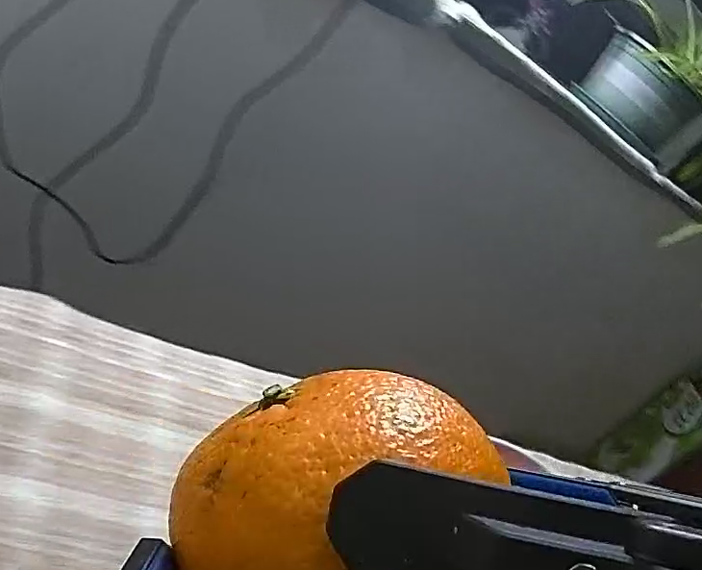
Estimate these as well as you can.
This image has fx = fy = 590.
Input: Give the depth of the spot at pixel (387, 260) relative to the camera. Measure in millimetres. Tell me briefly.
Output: Roughly 624mm.
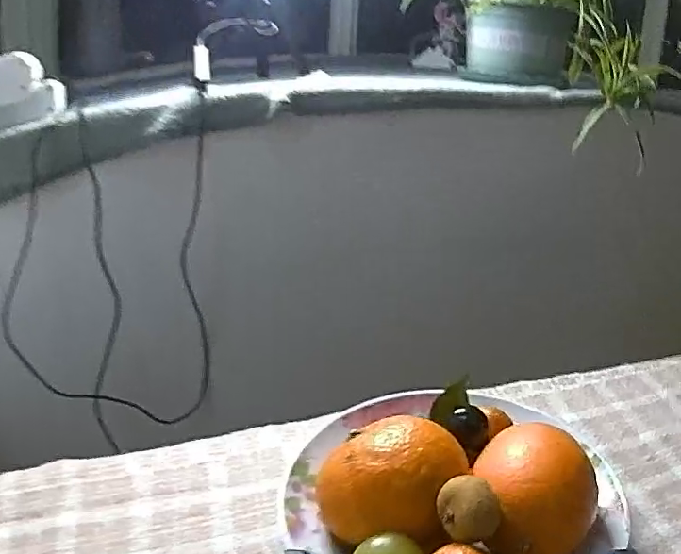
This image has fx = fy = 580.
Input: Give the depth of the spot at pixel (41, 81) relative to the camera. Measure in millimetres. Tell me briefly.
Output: Roughly 539mm.
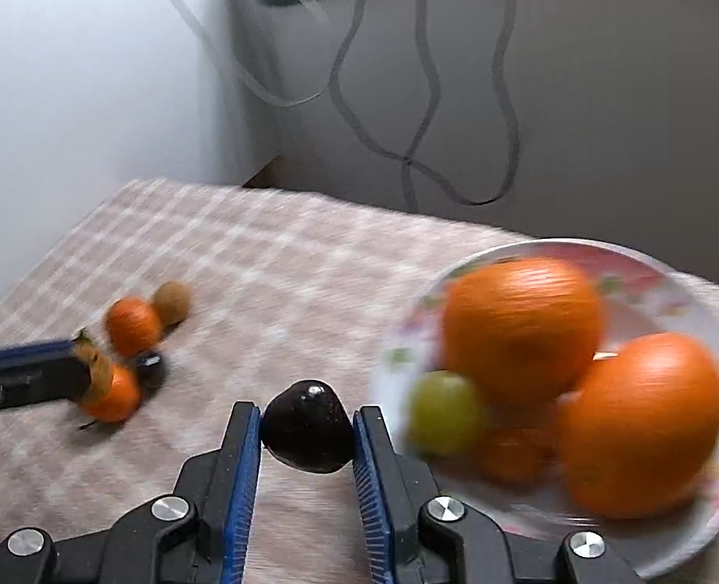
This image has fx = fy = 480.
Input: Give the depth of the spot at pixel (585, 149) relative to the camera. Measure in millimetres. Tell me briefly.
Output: Roughly 502mm.
